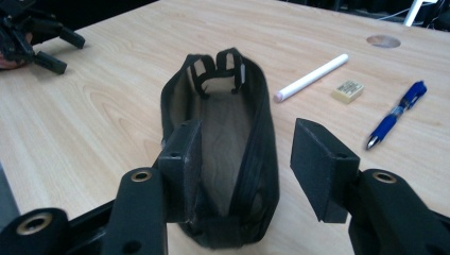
Estimate the distance that separates the small pale eraser at (346, 92) and the pouch at (218, 94). Answer in cm. -> ~15.9 cm
What's the span of the small pale eraser along its longest direction (cm)? -> About 3.5 cm, I think.
the depth at the blue pen (cm)? -> About 27.3 cm.
Could you estimate how far the white stick is from the camera (cm)? -> Roughly 31.6 cm.
